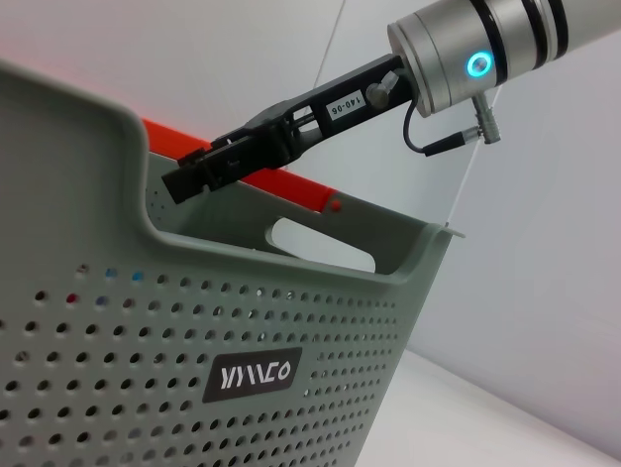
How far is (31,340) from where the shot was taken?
0.189 metres

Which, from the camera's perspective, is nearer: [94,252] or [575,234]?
[94,252]

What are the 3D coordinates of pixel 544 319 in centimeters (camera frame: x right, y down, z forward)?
(32.3, 11.9, 84.3)

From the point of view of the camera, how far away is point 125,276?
0.204 metres

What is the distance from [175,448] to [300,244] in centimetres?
47.7

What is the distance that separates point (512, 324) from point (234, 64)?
0.562 m

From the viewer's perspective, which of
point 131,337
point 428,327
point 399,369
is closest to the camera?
point 131,337

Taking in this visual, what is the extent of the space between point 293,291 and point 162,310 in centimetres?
6.8

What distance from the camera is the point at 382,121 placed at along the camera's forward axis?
71.7cm

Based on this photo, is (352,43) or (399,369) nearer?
(352,43)

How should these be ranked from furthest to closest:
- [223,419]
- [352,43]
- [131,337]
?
1. [352,43]
2. [223,419]
3. [131,337]

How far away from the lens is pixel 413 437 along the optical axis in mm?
570

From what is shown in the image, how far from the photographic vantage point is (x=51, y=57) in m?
0.410

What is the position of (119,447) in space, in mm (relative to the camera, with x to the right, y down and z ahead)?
(-72, 80, 227)

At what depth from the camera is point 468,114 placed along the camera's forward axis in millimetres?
870

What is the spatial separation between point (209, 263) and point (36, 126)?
81 millimetres

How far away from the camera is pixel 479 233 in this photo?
90.2 centimetres

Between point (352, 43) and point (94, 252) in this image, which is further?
point (352, 43)

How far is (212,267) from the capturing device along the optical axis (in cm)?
22.9

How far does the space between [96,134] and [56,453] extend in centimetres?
11.2

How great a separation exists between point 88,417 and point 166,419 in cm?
3.5

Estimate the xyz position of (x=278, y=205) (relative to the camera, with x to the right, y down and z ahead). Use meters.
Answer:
(-0.027, -0.024, 0.511)

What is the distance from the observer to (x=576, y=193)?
83.6 cm
